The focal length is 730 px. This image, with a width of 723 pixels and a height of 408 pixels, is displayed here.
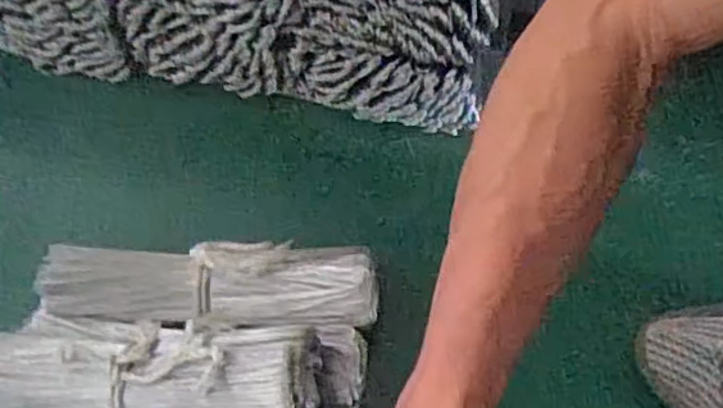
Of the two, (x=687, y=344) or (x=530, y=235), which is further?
(x=687, y=344)

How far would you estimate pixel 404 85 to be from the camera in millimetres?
635

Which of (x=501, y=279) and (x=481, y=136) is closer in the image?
(x=501, y=279)

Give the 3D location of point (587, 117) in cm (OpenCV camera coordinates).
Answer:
(10.2, -3.9, 32.9)

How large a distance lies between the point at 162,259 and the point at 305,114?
0.682 feet

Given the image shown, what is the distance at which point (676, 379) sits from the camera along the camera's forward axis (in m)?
0.527

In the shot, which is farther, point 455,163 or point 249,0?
point 455,163

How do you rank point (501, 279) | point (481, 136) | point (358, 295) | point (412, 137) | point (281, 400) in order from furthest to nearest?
point (412, 137), point (358, 295), point (281, 400), point (481, 136), point (501, 279)

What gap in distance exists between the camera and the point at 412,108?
65.1 cm

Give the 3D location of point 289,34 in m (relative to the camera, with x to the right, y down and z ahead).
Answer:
(-0.063, -0.148, 0.635)

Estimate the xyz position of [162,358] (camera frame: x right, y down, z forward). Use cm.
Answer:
(-13.1, 10.1, 47.7)

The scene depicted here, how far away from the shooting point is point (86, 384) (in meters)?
0.475

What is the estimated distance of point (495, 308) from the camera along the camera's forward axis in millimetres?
323

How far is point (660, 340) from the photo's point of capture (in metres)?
0.543

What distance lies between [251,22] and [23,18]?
23.2cm

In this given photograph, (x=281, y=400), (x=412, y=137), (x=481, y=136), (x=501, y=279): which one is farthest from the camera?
(x=412, y=137)

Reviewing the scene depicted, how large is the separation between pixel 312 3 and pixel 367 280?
0.791 ft

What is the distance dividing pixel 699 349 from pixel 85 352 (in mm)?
432

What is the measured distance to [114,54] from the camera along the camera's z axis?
691 mm

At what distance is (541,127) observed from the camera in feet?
1.079

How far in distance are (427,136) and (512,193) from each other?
1.192 ft

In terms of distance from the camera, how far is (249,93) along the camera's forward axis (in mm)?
693

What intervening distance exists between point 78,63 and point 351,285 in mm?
375
